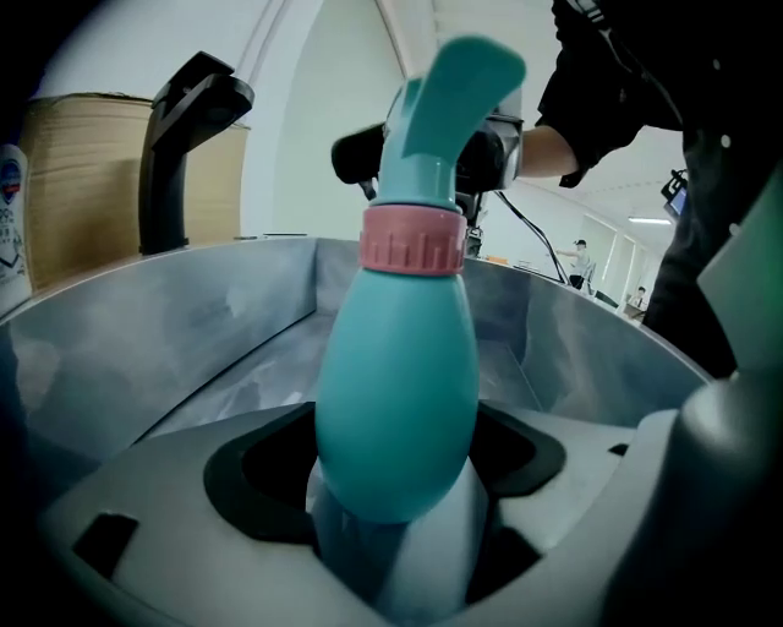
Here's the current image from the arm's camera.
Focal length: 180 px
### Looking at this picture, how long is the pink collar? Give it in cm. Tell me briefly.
About 4.2 centimeters, I think.

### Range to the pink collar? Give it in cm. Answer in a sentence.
Its depth is about 6.5 centimeters.

